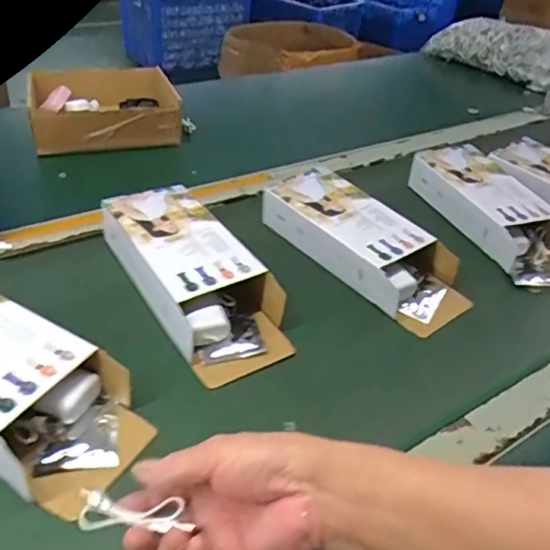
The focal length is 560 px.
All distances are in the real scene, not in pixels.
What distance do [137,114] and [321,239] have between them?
338 millimetres

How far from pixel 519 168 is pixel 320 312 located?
0.344 m

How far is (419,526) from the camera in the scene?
0.910 ft

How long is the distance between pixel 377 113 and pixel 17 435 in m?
1.329

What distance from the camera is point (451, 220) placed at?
0.729 metres

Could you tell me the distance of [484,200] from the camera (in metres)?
0.679

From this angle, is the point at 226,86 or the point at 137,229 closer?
the point at 137,229

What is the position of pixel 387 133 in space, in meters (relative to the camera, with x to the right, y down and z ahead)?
(0.304, -0.384, 1.519)

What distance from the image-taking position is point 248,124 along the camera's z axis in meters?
1.472

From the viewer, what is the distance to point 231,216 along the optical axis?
0.740 meters

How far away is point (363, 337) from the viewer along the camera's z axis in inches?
28.36

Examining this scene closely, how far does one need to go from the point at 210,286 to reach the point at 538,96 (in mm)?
981

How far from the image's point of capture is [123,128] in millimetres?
785

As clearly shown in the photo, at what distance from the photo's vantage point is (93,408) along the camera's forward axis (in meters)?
0.461

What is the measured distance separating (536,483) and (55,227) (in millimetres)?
544

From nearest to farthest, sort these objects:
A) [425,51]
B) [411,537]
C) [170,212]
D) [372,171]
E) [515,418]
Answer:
[411,537] → [515,418] → [170,212] → [372,171] → [425,51]

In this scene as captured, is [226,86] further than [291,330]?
Yes

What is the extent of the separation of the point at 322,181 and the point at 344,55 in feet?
6.288

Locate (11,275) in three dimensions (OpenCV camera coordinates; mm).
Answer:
(-275, 0, 584)

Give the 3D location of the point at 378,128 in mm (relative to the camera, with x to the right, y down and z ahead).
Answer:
(286, -403, 1543)

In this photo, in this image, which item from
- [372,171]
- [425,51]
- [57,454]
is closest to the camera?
[57,454]

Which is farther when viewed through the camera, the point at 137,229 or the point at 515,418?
the point at 137,229

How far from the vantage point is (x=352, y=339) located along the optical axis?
72.6 centimetres
